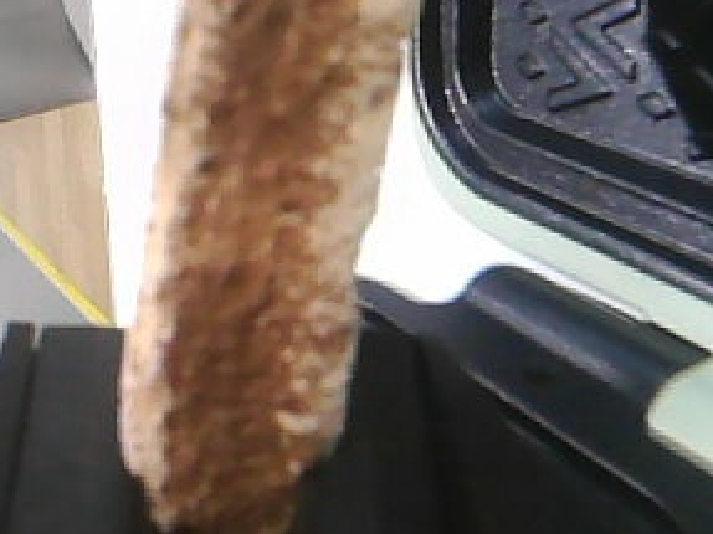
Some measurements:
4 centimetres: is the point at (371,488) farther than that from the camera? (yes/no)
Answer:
yes
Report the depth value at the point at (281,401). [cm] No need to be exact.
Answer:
9 centimetres
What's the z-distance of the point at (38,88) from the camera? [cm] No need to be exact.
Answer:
134 centimetres
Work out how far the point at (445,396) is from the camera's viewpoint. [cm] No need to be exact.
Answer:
10 centimetres
